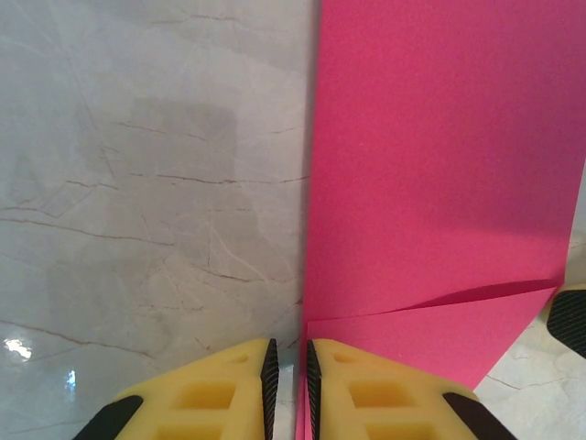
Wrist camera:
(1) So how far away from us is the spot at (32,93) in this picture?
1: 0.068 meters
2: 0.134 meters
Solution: 1
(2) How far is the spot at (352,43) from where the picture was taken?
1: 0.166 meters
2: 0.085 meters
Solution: 2
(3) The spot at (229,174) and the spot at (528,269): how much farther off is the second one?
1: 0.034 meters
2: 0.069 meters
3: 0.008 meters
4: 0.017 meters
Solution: 1
